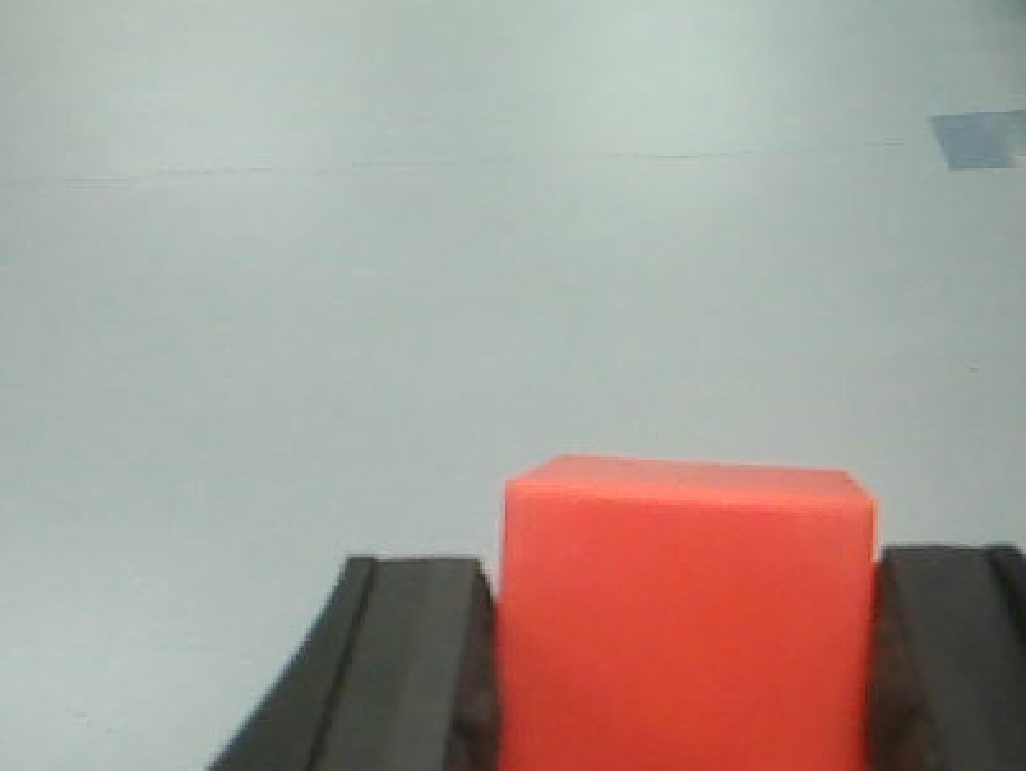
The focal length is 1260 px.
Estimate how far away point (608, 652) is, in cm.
10.6
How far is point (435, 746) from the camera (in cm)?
8.7
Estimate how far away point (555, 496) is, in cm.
10.5
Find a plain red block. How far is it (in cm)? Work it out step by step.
Location: (682, 603)
Edge pixels: (498, 659), (863, 678)
Span in the image = √((863 - 498)² + (678 - 659)²) = 365 px
Actual span ≈ 3.0 cm
Distance from the camera = focal length · actual span / span in the image = 1260 · 3.0 / 365 = 10.4 cm
